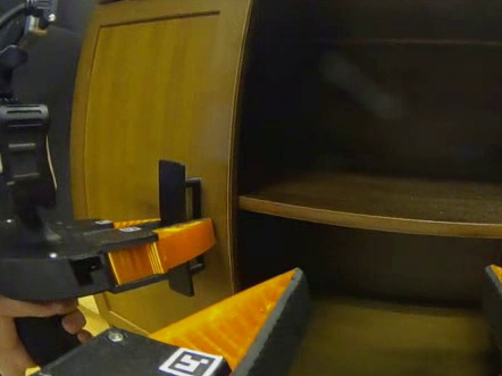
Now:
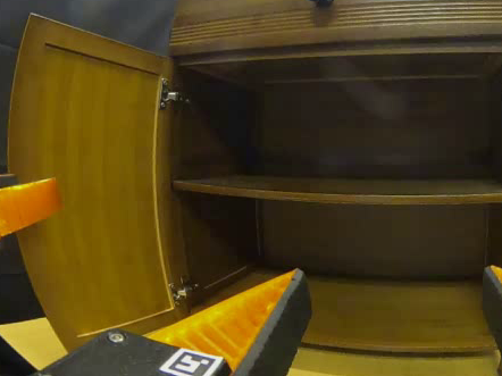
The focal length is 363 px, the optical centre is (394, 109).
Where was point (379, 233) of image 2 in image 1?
[365, 239]
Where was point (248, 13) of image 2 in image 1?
out of view
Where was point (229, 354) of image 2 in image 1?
on the gripper
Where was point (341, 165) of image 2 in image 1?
[321, 150]
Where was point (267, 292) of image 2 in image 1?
on the gripper
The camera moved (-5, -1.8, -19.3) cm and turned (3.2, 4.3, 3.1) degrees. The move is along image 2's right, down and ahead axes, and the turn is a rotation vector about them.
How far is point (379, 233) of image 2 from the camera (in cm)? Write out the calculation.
Match in image 1: (365, 239)
Lens distortion: too large to triangulate
Estimated depth ≈ 80.4 cm
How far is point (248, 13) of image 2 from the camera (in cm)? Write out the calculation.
Match in image 1: out of view, so can't triangulate
Estimated depth ≈ 50.6 cm
